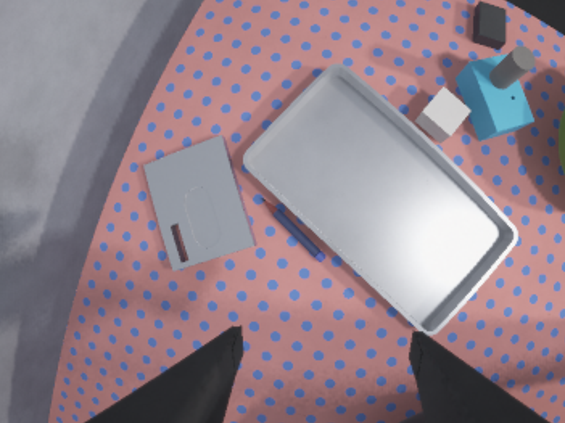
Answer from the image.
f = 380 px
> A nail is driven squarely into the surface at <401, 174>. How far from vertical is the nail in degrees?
0 deg
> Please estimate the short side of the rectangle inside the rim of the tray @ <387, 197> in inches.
5.5 inches
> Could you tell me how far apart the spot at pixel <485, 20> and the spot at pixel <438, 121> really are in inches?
6.1 inches
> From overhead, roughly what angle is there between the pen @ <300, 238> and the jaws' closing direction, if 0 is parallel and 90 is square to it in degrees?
43 deg
